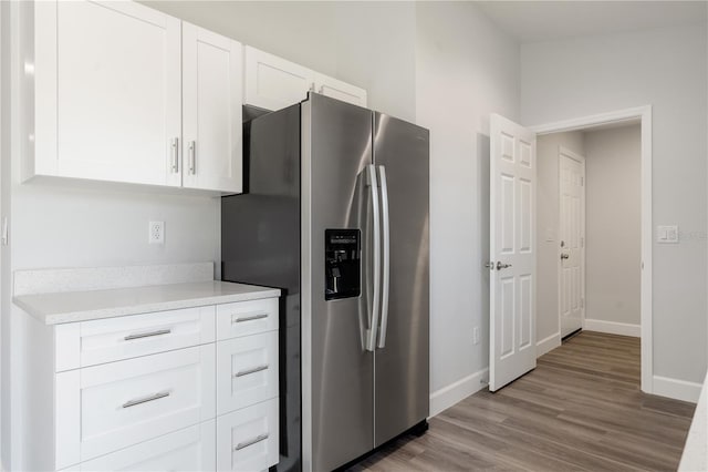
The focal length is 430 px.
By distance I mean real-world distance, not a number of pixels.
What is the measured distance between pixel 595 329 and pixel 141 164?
540 cm

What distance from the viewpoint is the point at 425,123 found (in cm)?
278

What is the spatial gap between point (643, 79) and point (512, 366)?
7.93 ft

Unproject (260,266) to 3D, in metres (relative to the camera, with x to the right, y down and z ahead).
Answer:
(-0.46, 0.15, 2.12)

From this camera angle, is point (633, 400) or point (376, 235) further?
point (633, 400)

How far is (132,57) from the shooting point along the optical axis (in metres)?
1.79

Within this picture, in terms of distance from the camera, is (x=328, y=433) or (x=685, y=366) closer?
(x=328, y=433)

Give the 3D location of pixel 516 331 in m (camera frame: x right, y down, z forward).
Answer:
(1.29, 0.76, 3.42)

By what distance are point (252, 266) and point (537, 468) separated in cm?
173

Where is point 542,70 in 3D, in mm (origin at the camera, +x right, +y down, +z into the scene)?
(1662, -1457, 3783)

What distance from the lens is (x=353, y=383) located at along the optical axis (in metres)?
2.05

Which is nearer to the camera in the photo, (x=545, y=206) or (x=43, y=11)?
(x=43, y=11)

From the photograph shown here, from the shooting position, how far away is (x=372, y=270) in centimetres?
213

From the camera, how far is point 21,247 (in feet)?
5.96

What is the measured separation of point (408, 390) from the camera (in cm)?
236

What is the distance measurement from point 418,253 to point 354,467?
45.6 inches

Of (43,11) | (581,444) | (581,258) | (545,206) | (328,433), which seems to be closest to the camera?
(43,11)

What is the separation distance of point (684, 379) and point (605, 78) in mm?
2347

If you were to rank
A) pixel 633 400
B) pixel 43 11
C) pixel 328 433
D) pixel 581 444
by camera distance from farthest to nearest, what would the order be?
pixel 633 400, pixel 581 444, pixel 328 433, pixel 43 11

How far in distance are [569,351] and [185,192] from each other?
3949 millimetres

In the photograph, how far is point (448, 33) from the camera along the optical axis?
9.83ft

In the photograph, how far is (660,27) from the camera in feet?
10.5

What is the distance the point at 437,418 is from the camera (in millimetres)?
2721
